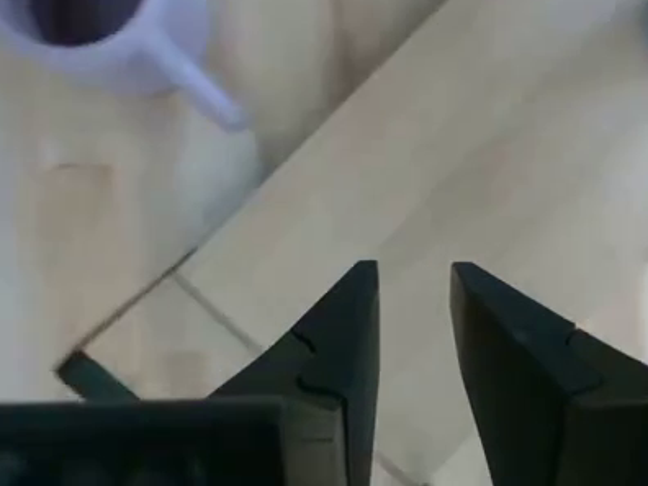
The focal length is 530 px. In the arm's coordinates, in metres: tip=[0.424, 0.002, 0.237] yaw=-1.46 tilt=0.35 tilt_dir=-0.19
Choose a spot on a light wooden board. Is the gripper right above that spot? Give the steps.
Light wooden board: pixel (513, 146)
Where the gripper would land: (359, 215)
Gap right in the picture ≈ 0.091 m
Gap up in the picture ≈ 0.041 m
Picture right, in the arm's axes = (cos(yaw), sin(yaw)) = (cos(-1.46), sin(-1.46)) = (0.111, -0.994)
Picture up, in the arm's axes = (-sin(yaw), cos(yaw)) = (0.994, 0.111)
Move = gap right * picture right + gap up * picture up = 0.091 * (0.111, -0.994) + 0.041 * (0.994, 0.111) = (0.051, -0.086) m
Target = tip + move = (0.424, 0.002) + (0.051, -0.086) = (0.475, -0.084) m
Distance to move = sqrt(0.051^2 + (-0.086)^2) = 0.100 m
Lined up (within 0.02 m)? 0.100 >= 0.02, so no
